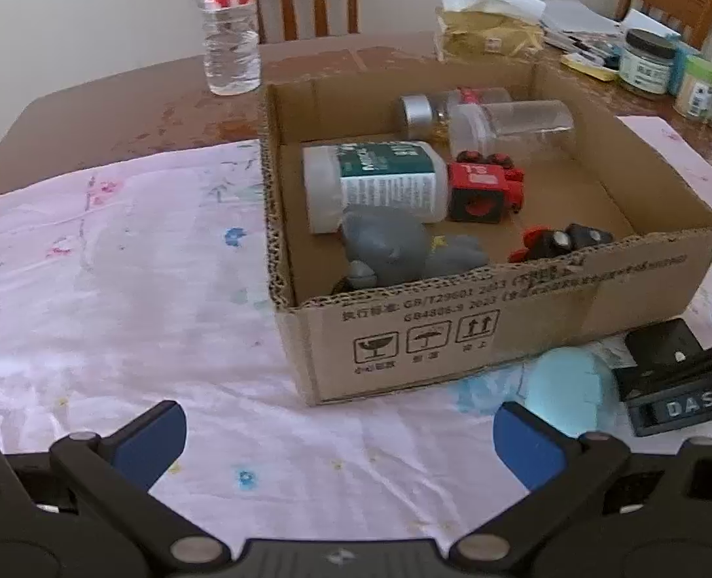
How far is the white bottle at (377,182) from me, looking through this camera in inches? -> ~10.6 inches
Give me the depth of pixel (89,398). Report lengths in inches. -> ~9.3 inches
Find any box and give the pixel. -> (476,323)
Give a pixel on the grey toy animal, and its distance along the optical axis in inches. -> (397,248), 8.5 inches
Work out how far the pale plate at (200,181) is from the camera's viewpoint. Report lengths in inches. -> no pale plate in this image
